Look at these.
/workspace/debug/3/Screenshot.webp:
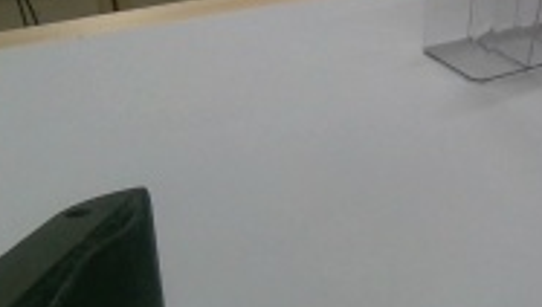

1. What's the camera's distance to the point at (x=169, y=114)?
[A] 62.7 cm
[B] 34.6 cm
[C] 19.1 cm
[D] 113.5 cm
[B] 34.6 cm
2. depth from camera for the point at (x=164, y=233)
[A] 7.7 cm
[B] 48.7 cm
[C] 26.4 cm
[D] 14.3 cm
[C] 26.4 cm
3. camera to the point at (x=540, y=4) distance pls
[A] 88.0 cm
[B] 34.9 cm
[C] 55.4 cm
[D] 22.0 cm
[B] 34.9 cm
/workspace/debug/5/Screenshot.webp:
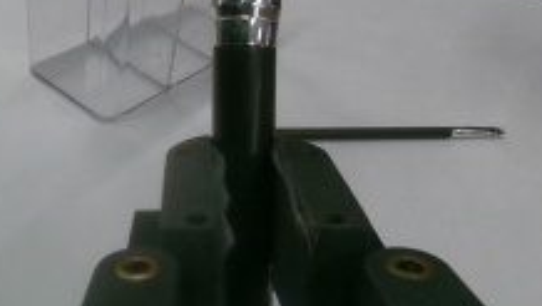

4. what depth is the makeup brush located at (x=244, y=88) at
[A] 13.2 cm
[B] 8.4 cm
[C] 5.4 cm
[B] 8.4 cm
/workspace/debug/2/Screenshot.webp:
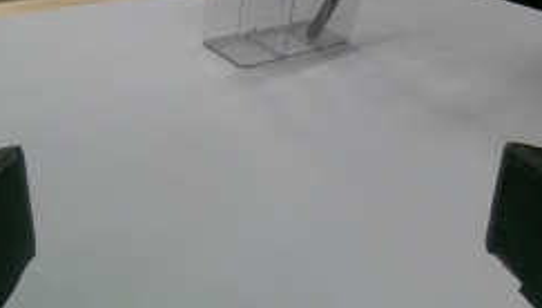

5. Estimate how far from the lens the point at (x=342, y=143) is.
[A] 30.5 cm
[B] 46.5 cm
[A] 30.5 cm
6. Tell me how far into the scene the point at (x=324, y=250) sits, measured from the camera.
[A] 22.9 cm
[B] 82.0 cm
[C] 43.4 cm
[A] 22.9 cm
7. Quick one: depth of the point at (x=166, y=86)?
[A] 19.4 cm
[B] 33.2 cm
[B] 33.2 cm
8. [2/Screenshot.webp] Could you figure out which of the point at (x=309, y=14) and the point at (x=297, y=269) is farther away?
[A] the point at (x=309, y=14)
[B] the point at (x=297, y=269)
[A] the point at (x=309, y=14)
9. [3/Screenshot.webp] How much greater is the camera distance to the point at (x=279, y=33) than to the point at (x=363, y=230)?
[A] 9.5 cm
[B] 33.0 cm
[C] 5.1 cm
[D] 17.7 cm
[D] 17.7 cm
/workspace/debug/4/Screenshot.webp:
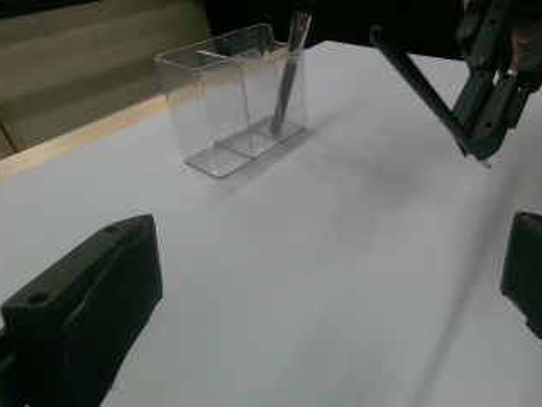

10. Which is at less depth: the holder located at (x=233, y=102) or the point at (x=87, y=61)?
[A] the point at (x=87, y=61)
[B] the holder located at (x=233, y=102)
[B] the holder located at (x=233, y=102)
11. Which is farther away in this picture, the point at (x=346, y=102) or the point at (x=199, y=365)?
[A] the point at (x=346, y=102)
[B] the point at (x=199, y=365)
[A] the point at (x=346, y=102)
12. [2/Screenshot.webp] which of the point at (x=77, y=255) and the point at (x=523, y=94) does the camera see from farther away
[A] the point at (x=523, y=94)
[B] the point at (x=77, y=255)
[A] the point at (x=523, y=94)
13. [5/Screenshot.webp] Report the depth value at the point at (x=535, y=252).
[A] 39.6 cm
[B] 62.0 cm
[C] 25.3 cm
[C] 25.3 cm
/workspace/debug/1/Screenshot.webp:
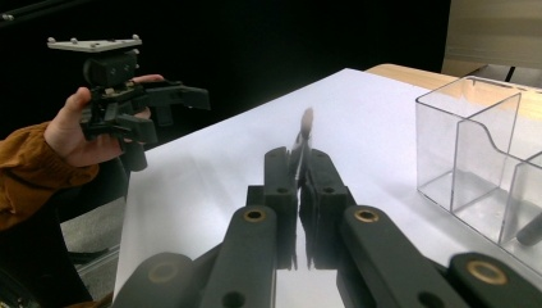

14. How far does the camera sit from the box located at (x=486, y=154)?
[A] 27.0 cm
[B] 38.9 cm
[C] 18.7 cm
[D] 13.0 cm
[C] 18.7 cm
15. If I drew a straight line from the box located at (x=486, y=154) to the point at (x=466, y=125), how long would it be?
2.4 cm
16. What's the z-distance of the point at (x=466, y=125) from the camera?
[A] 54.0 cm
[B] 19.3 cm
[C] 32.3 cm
[B] 19.3 cm
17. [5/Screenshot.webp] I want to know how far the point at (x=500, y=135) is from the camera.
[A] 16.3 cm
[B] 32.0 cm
[B] 32.0 cm
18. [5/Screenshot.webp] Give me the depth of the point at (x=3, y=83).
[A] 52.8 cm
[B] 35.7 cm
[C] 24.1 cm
[C] 24.1 cm
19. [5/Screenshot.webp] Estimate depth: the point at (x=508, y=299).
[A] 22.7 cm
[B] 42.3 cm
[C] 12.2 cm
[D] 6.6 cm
[A] 22.7 cm
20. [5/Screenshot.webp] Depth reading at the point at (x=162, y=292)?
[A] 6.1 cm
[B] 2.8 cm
[A] 6.1 cm
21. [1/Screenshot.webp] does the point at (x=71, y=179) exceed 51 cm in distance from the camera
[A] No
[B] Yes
[A] No
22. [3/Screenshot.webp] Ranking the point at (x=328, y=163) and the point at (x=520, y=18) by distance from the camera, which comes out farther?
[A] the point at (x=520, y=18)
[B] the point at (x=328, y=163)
[A] the point at (x=520, y=18)
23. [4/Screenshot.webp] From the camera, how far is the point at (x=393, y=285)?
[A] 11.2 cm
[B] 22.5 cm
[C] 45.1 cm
[B] 22.5 cm
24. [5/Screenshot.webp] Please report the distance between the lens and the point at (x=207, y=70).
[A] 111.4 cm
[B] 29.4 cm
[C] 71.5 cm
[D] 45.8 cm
[B] 29.4 cm
